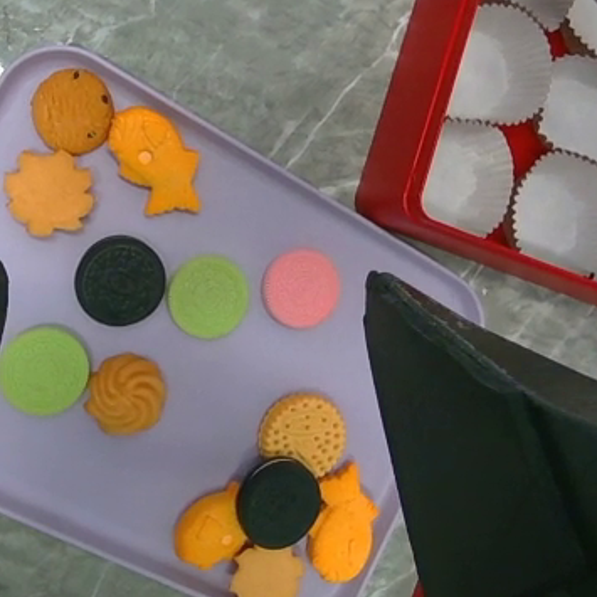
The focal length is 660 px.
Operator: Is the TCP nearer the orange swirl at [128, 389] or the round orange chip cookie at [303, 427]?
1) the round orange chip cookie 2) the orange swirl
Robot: 2
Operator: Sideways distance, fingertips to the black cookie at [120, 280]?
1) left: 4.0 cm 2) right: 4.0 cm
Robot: 1
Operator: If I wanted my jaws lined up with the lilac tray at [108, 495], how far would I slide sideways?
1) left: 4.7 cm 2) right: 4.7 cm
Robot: 1
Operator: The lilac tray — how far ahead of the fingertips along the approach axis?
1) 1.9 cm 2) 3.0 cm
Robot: 1
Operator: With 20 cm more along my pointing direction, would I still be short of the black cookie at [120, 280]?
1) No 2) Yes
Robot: 1
